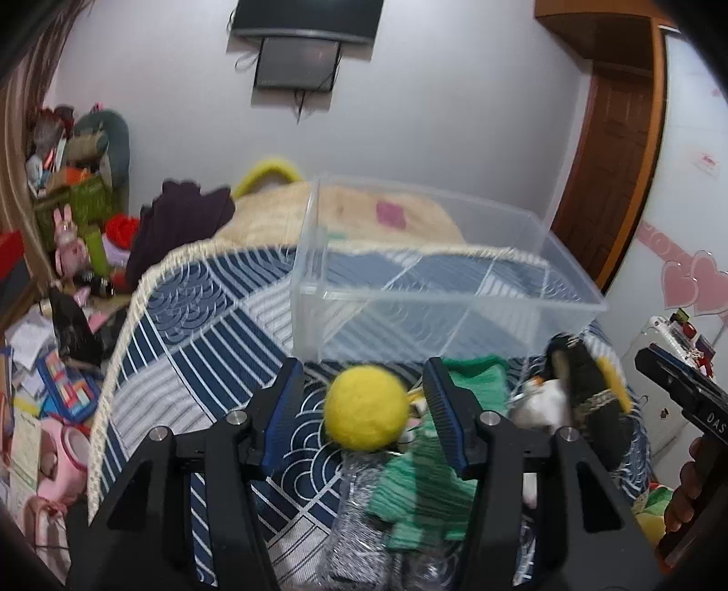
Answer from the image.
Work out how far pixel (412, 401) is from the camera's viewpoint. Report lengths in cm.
about 16.9 centimetres
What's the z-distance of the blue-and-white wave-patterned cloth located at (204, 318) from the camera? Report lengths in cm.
about 19.8 centimetres
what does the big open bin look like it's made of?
it looks like clear plastic.
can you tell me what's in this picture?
a gripper's dark fingers reach toward a bed or table covered in patterned cloth, with a clear bin, a yellow ball and some soft items on it, in a cluttered room.
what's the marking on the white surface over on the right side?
it has pink hearts on it, along with a pink band.
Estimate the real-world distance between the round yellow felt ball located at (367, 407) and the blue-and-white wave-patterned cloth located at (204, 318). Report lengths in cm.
about 15.0 centimetres
